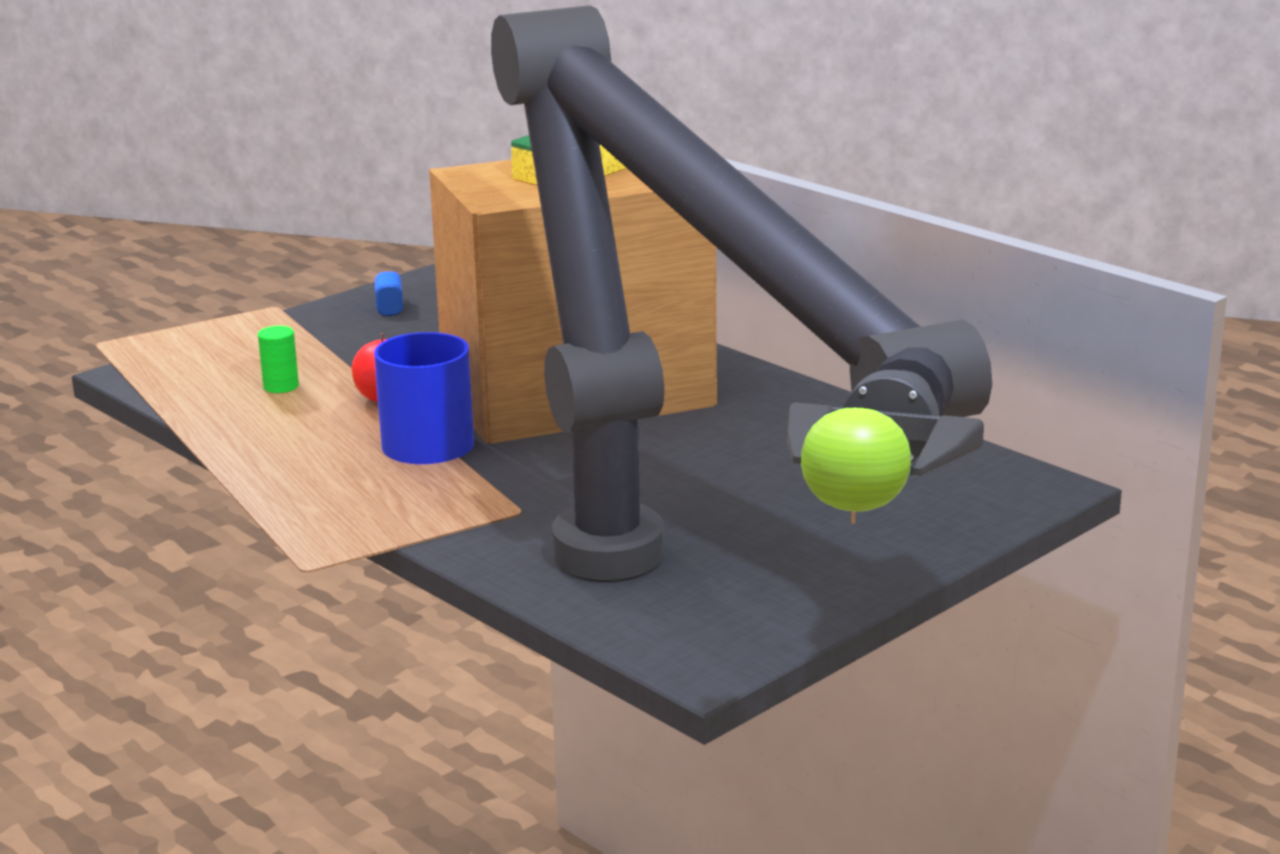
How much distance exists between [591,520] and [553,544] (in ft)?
0.155

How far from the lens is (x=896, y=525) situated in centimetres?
178.8

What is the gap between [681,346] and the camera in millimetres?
1998

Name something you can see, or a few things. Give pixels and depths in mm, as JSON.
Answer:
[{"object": "charger", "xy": [388, 293], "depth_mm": 2276}]

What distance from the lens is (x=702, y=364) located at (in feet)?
6.609

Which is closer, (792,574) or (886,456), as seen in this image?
(886,456)

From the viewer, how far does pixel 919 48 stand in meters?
4.718

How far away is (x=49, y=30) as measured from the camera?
17.776ft

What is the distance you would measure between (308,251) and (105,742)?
235.3 cm

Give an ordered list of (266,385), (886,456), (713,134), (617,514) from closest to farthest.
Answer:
(886,456), (617,514), (266,385), (713,134)

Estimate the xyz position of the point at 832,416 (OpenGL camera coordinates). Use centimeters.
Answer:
(11.9, 0.6, -123.6)

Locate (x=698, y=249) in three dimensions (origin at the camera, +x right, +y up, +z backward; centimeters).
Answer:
(5.7, 17.4, -196.3)

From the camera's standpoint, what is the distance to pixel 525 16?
1629 millimetres

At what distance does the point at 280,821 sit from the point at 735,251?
1700 millimetres

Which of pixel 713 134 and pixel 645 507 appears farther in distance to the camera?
pixel 713 134

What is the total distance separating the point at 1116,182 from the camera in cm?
470.3

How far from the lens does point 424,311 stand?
7.549 ft

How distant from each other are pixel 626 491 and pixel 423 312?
0.677 meters
